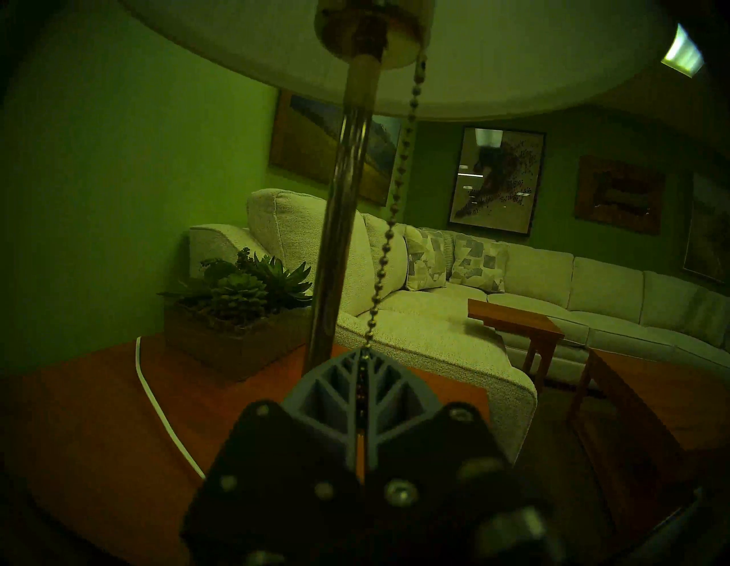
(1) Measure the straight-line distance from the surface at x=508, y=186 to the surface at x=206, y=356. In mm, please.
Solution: My estimate is 2837 millimetres.
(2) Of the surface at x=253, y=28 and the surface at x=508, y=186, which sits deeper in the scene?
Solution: The surface at x=508, y=186.
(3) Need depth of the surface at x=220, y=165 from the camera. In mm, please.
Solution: Looks like 853 millimetres.
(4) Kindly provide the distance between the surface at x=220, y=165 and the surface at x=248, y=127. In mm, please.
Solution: The distance is about 187 millimetres.
